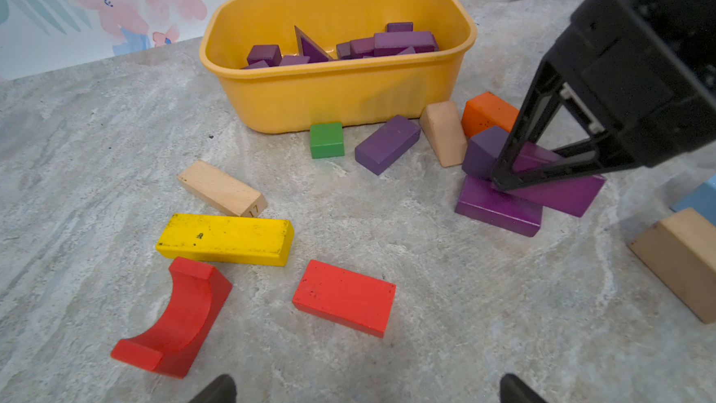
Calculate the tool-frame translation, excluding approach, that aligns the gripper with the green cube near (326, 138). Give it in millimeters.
left by 38, up by 43

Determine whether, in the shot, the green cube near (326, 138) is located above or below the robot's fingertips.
above

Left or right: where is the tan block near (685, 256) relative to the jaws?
right

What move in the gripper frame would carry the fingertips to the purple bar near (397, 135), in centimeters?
right by 2.6, up by 4.6, forward by 19.4

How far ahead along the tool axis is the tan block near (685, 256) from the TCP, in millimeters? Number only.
82

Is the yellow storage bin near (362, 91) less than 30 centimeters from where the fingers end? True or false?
true

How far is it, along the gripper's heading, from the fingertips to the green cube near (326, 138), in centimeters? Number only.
19.4

